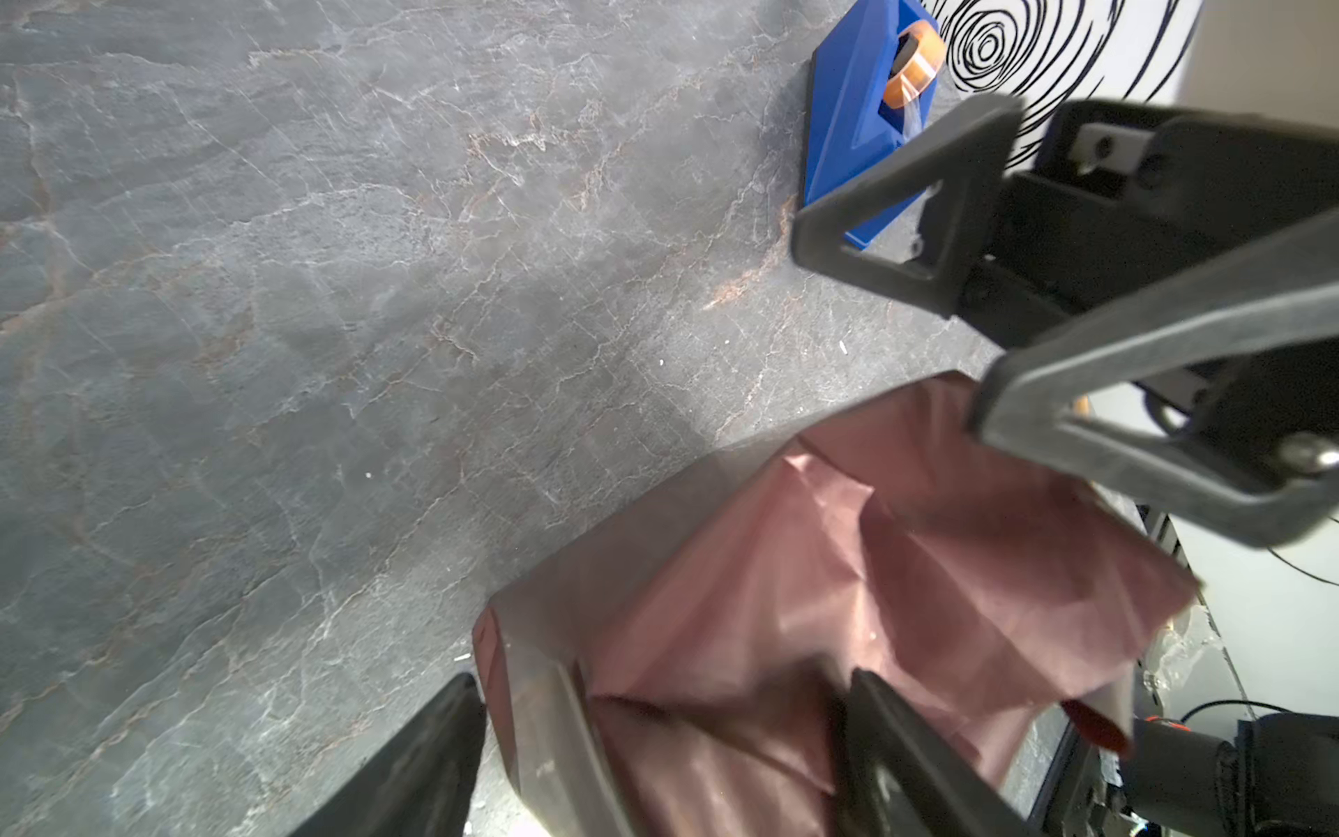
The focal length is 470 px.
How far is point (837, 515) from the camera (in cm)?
10.1
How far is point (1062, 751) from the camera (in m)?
0.344
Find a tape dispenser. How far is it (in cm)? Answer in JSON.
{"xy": [855, 123], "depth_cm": 29.6}
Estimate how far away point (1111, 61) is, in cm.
44.7
